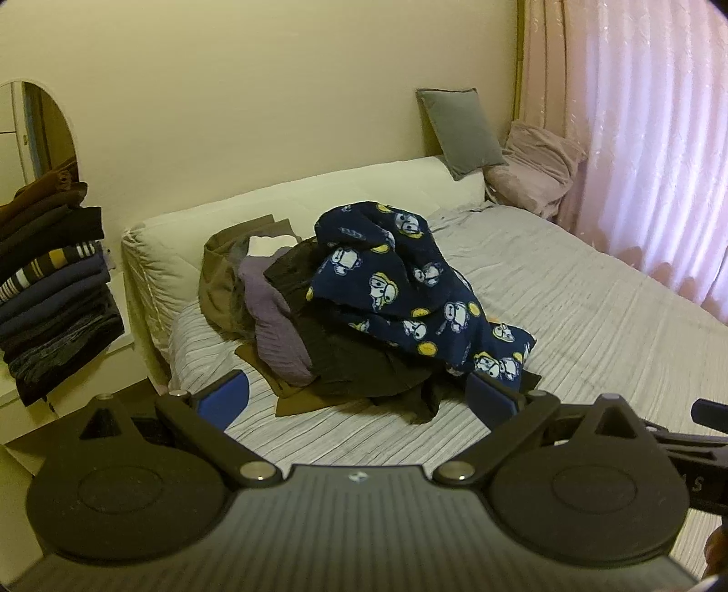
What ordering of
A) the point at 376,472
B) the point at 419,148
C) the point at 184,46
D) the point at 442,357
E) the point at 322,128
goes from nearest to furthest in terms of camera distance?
the point at 376,472
the point at 442,357
the point at 184,46
the point at 322,128
the point at 419,148

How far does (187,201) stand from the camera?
903 millimetres

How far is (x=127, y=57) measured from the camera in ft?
1.941

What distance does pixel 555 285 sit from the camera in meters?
0.973

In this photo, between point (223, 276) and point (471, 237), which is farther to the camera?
point (471, 237)

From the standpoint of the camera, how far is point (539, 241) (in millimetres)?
1202

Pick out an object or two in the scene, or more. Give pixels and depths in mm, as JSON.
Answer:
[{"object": "navy fleece garment", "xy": [401, 283], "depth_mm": 569}, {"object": "grey cushion", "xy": [460, 130], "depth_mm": 1337}, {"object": "padded white headboard", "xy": [282, 201], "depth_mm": 986}, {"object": "bed", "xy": [592, 292], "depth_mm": 942}]

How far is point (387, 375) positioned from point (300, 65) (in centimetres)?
96.8

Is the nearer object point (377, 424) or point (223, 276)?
point (377, 424)

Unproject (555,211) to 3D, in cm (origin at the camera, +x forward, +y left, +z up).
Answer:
(153.1, -105.6, 41.3)

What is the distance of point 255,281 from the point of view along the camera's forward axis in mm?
640

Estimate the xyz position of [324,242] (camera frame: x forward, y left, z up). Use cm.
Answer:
(58.8, 5.2, 8.2)

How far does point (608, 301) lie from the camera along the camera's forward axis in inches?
35.44

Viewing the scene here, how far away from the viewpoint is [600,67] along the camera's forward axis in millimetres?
1106

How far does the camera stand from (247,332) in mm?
663

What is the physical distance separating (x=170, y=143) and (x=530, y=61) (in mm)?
1861

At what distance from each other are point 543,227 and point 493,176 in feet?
1.144

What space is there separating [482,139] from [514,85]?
694 mm
